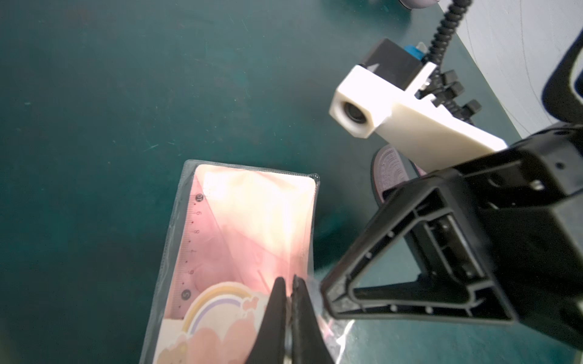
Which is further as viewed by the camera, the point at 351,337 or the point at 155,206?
the point at 351,337

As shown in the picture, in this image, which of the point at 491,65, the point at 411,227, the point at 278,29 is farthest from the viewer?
the point at 491,65

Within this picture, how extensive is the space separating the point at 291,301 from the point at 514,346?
277 millimetres

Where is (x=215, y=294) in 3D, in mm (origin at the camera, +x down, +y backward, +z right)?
(54, -100, -36)

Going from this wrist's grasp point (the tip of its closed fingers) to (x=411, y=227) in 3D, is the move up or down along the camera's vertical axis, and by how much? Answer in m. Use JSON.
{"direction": "up", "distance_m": 0.028}

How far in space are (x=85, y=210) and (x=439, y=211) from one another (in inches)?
6.71

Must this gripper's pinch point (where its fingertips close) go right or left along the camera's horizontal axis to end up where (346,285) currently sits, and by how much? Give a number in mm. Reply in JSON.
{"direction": "right", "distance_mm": 29}

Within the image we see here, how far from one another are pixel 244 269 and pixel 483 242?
0.114 m

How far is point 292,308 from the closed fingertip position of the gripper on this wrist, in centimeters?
1.9

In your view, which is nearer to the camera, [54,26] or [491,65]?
[54,26]

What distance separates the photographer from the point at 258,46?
0.626ft

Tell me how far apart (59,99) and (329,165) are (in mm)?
178

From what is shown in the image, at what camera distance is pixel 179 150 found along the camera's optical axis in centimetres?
12.9

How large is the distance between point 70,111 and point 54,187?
4.1 cm

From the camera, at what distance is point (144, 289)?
0.330 feet

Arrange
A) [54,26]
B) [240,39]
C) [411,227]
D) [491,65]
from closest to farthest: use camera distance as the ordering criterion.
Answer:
[411,227] < [54,26] < [240,39] < [491,65]

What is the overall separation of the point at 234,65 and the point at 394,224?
163mm

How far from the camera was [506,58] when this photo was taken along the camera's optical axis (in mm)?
465

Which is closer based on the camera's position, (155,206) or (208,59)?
(155,206)

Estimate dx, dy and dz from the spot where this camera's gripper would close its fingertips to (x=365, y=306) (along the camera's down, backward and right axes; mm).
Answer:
(11, -8, 38)

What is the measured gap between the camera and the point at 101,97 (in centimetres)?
12.1

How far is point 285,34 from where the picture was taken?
0.214 metres

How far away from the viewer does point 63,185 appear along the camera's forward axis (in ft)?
0.329

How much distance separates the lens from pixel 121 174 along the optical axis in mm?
112

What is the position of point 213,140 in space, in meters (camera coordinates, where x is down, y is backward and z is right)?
(-0.024, -0.141, -0.052)

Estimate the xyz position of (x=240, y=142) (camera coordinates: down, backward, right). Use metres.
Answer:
(-0.024, -0.150, -0.036)

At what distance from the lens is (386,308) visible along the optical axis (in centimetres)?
10.3
